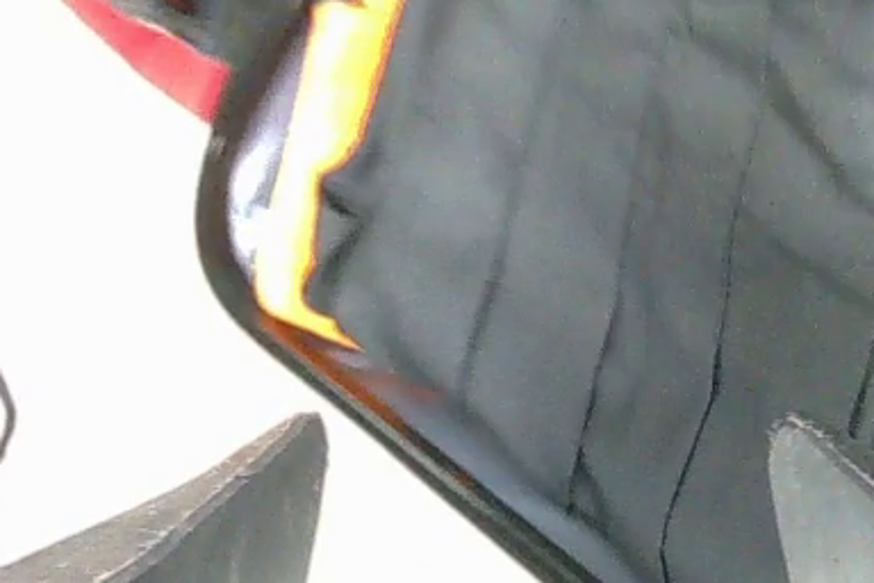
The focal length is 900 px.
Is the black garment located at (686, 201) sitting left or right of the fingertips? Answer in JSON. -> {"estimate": "right"}
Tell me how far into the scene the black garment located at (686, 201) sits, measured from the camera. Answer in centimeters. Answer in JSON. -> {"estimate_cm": 25.8}
